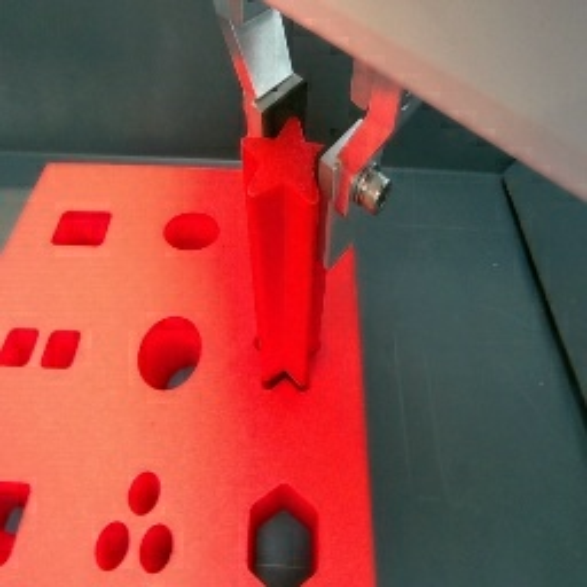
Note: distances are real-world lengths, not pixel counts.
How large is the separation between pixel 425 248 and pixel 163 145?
25.1 centimetres

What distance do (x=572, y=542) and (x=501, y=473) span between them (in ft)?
0.14

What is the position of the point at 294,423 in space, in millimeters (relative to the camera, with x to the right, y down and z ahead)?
(4, 51, 186)

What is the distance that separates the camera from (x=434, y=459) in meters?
0.23

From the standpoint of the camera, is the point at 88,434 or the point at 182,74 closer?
the point at 88,434

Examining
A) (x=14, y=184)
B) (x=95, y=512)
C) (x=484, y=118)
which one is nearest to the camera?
(x=484, y=118)

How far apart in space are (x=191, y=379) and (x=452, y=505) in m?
0.17

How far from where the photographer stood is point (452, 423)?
239 millimetres

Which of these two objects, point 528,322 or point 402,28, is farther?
point 528,322

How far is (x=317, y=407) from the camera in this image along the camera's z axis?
0.624ft

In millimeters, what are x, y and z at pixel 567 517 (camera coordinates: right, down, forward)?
(169, 101, 214)

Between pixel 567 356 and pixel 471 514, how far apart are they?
0.412 ft

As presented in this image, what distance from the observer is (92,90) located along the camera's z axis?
1.022ft

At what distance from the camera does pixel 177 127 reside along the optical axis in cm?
32.9

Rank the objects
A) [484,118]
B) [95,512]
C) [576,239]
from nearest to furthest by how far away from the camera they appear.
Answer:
[484,118], [95,512], [576,239]

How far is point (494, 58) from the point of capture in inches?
2.37

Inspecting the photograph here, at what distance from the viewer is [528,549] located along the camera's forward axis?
0.678 feet

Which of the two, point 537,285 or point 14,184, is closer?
point 537,285

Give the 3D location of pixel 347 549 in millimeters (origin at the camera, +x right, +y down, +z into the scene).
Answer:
(27, 87, 161)

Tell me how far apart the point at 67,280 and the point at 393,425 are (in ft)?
0.72

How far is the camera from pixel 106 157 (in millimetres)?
348

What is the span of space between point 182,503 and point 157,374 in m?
0.07

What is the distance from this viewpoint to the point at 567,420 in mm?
241
